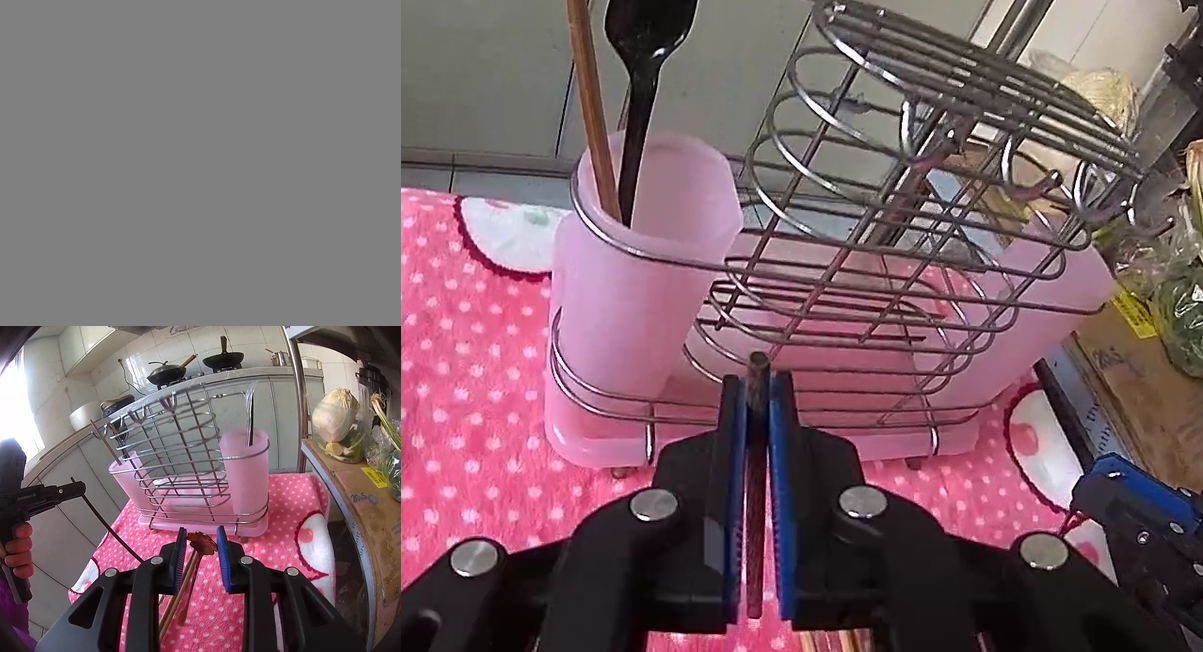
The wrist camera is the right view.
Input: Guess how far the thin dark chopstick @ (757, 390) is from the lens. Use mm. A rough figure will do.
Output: About 124 millimeters
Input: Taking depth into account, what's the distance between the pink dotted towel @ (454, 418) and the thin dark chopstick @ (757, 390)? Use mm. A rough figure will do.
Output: About 227 millimeters
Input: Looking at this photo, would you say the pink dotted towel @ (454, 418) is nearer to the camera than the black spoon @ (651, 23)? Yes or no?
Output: No
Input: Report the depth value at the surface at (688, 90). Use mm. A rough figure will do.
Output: About 1020 millimeters
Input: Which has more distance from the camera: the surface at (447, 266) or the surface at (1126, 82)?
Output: The surface at (1126, 82)
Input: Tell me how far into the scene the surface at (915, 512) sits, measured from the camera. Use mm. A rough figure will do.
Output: About 83 millimeters
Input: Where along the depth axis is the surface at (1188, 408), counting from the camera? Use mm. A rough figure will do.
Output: About 514 millimeters
